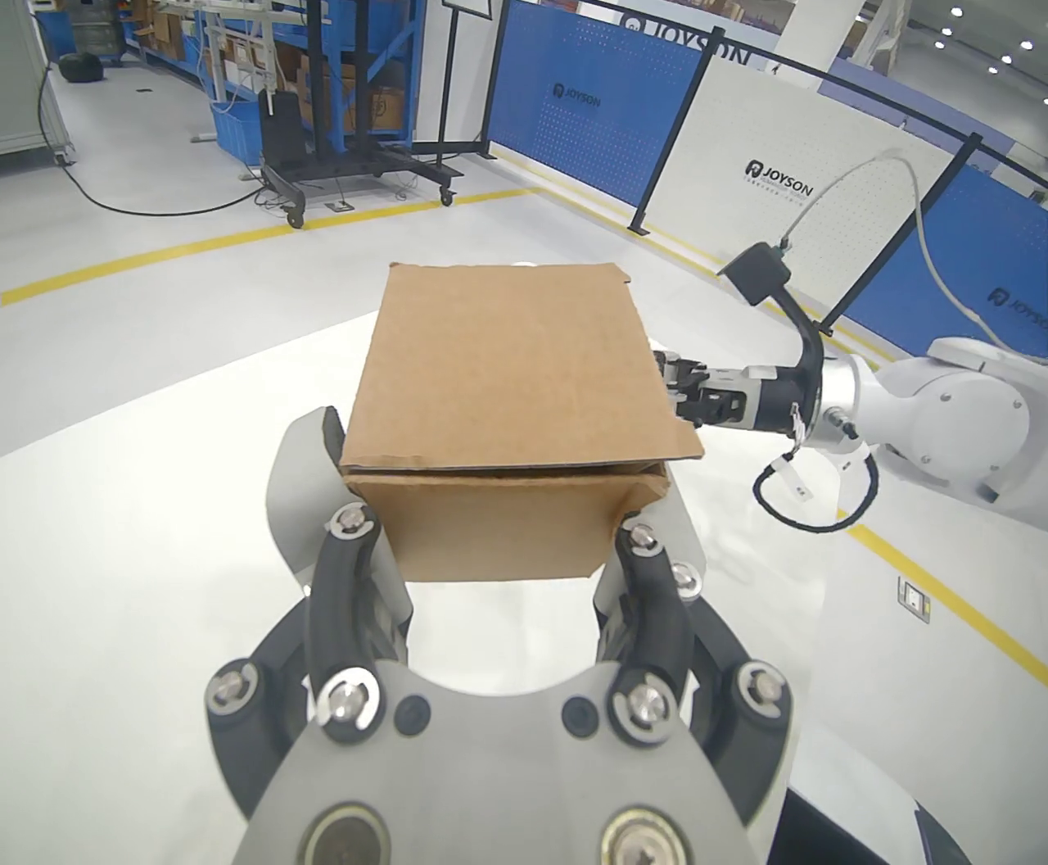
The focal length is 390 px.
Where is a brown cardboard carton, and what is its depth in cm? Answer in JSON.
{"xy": [508, 385], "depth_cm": 10.3}
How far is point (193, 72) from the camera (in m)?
2.826
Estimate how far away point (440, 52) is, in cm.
237.0
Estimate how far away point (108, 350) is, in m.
1.102
